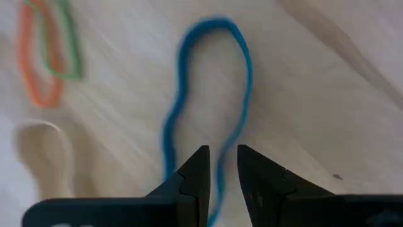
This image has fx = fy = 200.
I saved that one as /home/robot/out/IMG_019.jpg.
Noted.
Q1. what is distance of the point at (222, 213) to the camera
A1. 127 mm

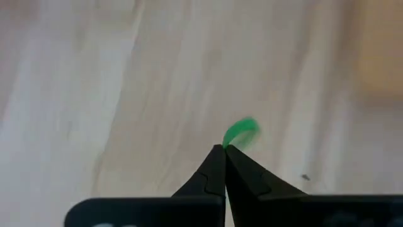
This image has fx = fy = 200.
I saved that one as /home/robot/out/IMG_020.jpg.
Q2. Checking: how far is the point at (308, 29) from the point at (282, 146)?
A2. 151 mm

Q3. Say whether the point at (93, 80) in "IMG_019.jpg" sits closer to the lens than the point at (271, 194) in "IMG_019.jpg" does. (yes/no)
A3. no

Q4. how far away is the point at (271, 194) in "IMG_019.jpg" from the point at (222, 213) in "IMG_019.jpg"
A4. 72 mm

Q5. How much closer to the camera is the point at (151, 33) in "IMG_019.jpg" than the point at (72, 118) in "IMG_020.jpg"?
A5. 66 mm

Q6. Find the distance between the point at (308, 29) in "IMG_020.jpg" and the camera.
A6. 253 mm

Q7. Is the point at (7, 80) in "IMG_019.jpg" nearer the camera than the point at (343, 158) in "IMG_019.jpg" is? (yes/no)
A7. no

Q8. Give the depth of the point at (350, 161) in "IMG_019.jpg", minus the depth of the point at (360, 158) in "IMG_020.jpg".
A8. -158 mm

